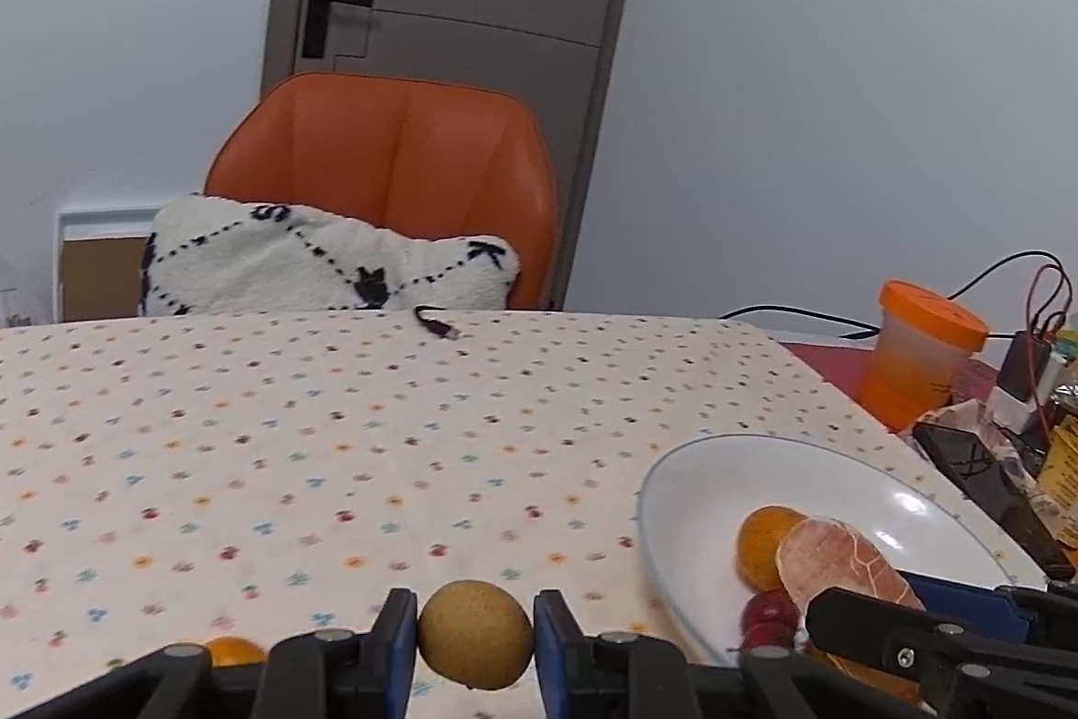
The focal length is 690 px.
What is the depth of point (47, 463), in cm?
29.6
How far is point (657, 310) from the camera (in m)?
1.57
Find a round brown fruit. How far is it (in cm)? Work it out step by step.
Location: (475, 635)
Edge pixels: (470, 689), (481, 581)
Size in the image = √((481 - 470)² + (689 - 581)²) = 109 px
Real size ≈ 2.4 cm
Distance = focal length × real size / size in the image = 690 × 2.4 / 109 = 15.2 cm
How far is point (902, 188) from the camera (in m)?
0.90
